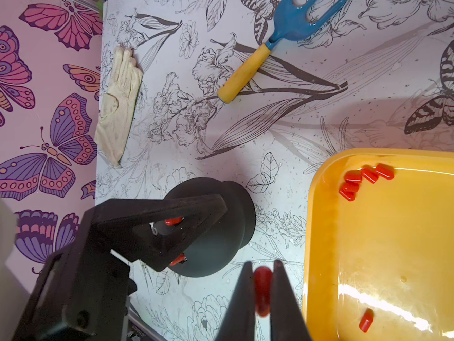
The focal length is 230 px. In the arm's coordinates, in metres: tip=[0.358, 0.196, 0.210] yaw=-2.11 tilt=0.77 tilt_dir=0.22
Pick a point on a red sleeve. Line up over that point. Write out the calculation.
Red sleeve: at (262, 293)
Going straight down, the gripper lands at: (360, 204)
Error right in the picture ≈ 0.008 m (as if seen from straight overhead; perspective puts the point's pixel left of the landing spot)
Error up in the picture ≈ 0.000 m
Picture right, in the arm's axes = (cos(yaw), sin(yaw)) = (cos(-2.11), sin(-2.11)) = (-0.513, -0.858)
Picture up, in the arm's axes = (-sin(yaw), cos(yaw)) = (0.858, -0.513)
Move = error right × picture right + error up × picture up = 0.008 × (-0.513, -0.858) + 0.000 × (0.858, -0.513) = (-0.004, -0.007) m
Target = tip + move = (0.358, 0.196) + (-0.004, -0.007) = (0.354, 0.189) m
Distance to move = √((-0.004)² + (-0.007)²) = 0.008 m
Lined up to begin with (within 0.02 m)? 0.008 < 0.02, so yes
